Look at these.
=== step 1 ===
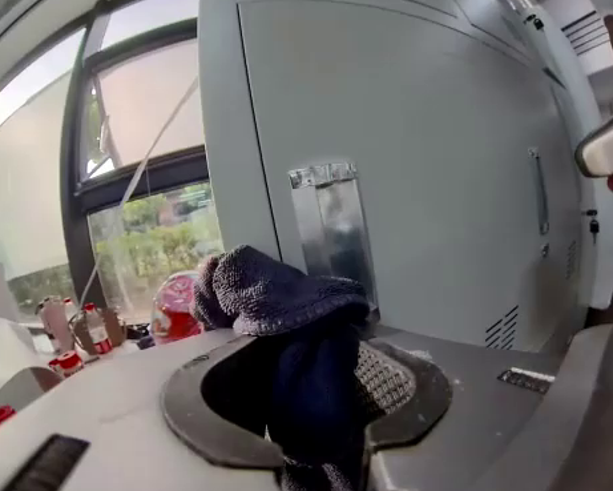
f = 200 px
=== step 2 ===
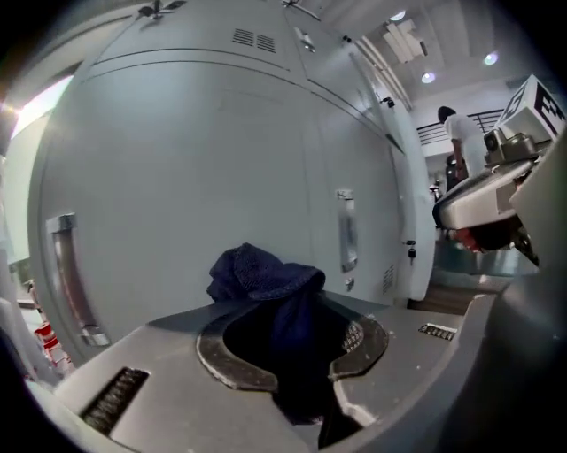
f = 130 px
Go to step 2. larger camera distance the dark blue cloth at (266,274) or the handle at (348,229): The handle
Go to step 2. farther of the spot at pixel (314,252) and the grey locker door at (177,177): The spot at pixel (314,252)
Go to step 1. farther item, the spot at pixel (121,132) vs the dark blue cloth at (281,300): The spot at pixel (121,132)
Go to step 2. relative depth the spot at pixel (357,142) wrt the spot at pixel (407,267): -18 cm
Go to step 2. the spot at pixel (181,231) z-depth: 8 cm
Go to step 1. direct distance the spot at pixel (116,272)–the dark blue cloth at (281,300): 120 cm
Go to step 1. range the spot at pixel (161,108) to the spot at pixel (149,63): 34 cm
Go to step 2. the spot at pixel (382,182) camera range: 24 cm
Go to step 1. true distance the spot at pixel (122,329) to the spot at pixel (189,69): 132 cm
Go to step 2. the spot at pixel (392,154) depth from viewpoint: 30 cm
